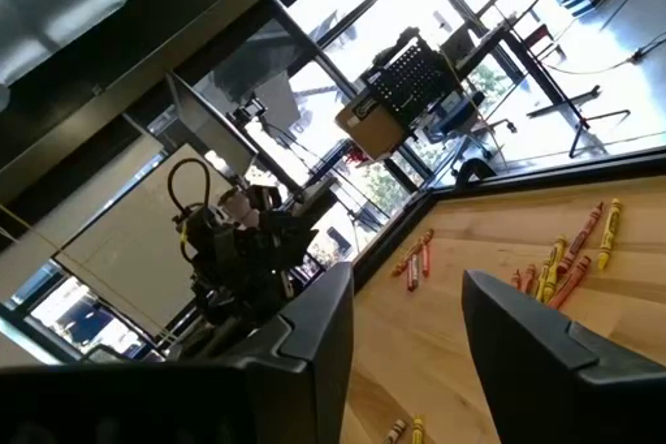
Would lifting the red crayon at (571,254) straight up in the picture leave it on the left side of the image?
A: yes B: no

B: no

Moving the red crayon at (571,254) away from the photo's centre by pulling: which side is the puller on, left or right?
A: left B: right

B: right

